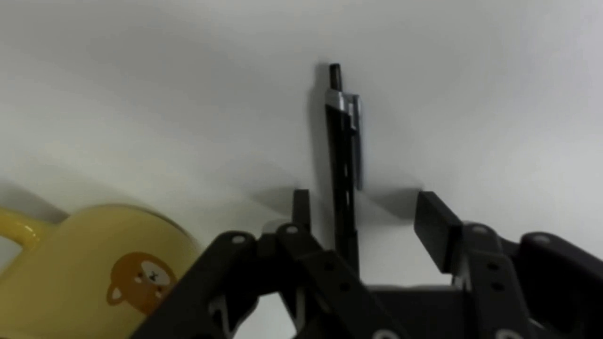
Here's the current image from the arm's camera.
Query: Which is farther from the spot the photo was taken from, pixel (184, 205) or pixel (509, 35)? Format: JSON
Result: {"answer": "pixel (184, 205)"}
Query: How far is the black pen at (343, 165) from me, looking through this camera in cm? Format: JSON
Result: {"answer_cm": 15.8}
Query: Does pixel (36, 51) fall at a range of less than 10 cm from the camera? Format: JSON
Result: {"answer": false}
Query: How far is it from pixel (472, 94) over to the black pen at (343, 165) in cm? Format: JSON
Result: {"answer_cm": 6.3}
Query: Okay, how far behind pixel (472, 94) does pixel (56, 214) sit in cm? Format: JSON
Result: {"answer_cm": 2.9}
